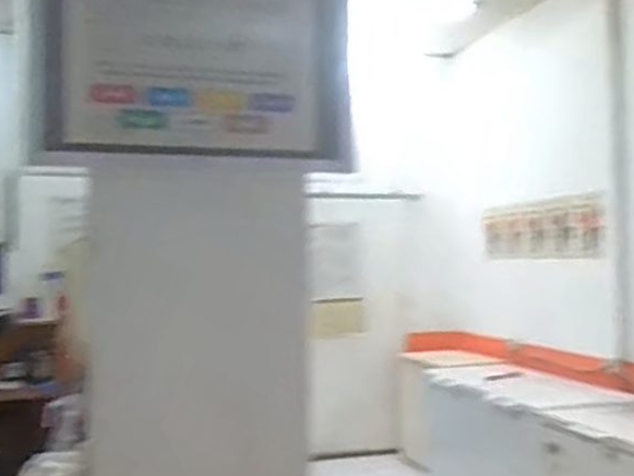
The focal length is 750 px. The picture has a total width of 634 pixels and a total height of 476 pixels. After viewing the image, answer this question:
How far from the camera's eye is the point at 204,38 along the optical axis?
27.60 inches

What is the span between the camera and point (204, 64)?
70.6 centimetres

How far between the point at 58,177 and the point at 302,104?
0.771ft

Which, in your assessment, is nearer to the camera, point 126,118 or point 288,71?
point 126,118

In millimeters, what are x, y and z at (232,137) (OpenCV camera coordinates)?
(-80, -96, 710)

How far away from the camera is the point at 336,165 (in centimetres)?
71.8

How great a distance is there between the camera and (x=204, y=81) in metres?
0.71

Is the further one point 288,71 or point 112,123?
point 288,71

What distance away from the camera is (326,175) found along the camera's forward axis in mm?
715

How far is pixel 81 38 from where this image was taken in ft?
2.13

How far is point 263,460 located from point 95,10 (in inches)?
16.85

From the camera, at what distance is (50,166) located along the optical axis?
25.08 inches

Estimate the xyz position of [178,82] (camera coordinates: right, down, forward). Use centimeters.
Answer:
(-12.9, -14.5, 69.7)

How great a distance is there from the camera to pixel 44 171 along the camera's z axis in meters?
0.63

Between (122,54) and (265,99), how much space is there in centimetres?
13.9

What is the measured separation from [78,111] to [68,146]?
31mm

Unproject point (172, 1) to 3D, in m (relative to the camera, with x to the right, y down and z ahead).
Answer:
(-0.132, -0.217, 0.685)

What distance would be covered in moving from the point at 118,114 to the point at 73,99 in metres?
0.04

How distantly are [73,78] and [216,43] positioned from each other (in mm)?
138

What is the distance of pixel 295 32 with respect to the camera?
72.8 centimetres
